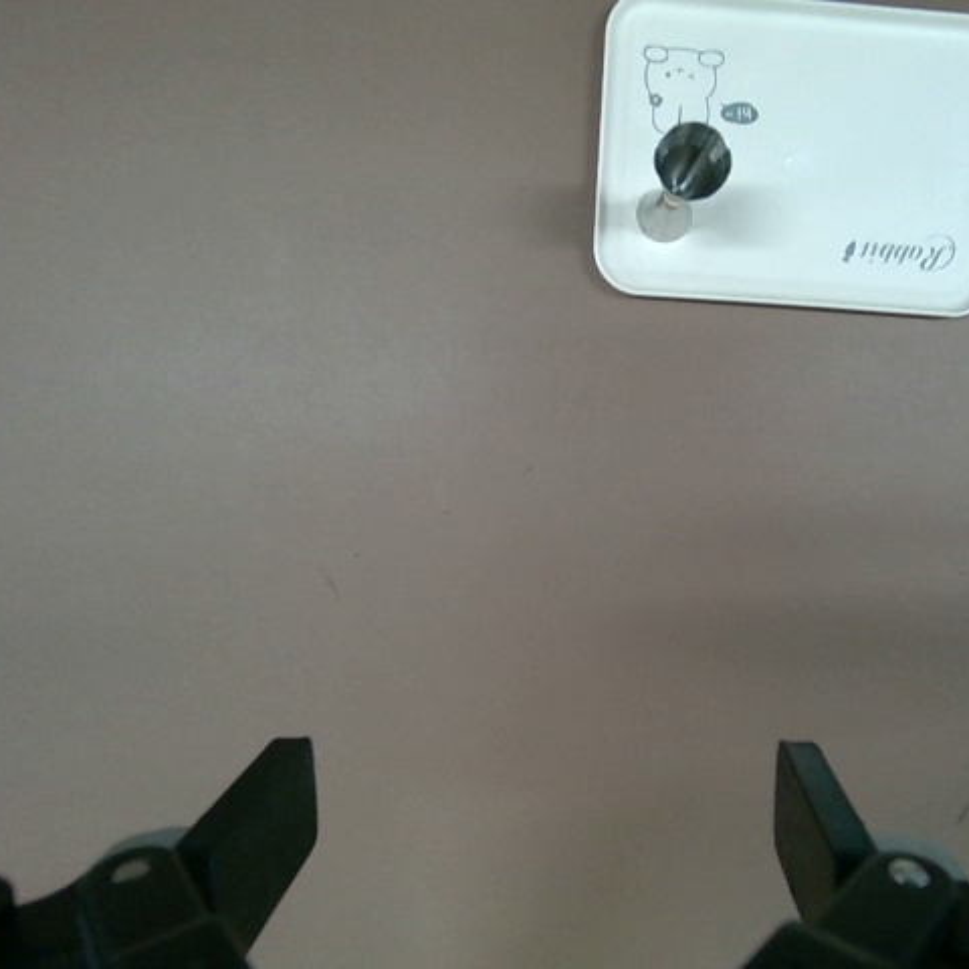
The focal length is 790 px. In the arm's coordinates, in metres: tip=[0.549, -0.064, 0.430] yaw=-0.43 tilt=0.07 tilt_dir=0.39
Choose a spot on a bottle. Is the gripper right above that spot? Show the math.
Bottle: at (687, 166)
Going straight down, the gripper lands at: (554, 554)
Offset right in the picture: about 0.085 m
Offset up in the picture: about 0.246 m
Picture right, in the arm's axes = (cos(yaw), sin(yaw)) = (cos(-0.43), sin(-0.43)) = (0.909, -0.417)
Picture up, in the arm's axes = (-sin(yaw), cos(yaw)) = (0.417, 0.909)
Move = offset right * picture right + offset up * picture up = 0.085 * (0.909, -0.417) + 0.246 * (0.417, 0.909) = (0.180, 0.188) m
Target = tip + move = (0.549, -0.064) + (0.180, 0.188) = (0.729, 0.124) m
Length of the move = sqrt(0.180^2 + 0.188^2) = 0.260 m
Lined up (within 0.02 m)? 0.260 >= 0.02, so no
